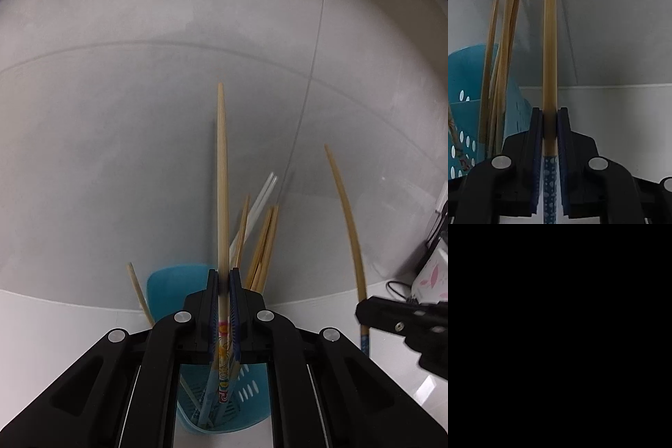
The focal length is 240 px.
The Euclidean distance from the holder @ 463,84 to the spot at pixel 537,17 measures 12.1 cm.
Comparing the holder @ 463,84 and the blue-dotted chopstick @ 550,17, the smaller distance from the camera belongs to the blue-dotted chopstick.
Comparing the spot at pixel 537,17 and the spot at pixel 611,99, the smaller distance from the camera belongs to the spot at pixel 537,17.
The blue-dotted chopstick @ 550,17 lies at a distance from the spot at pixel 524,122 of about 18.7 cm.
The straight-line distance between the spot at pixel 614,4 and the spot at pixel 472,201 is 22.3 cm.
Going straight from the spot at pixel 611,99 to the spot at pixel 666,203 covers 28.8 cm.
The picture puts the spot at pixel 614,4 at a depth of 22.4 cm.
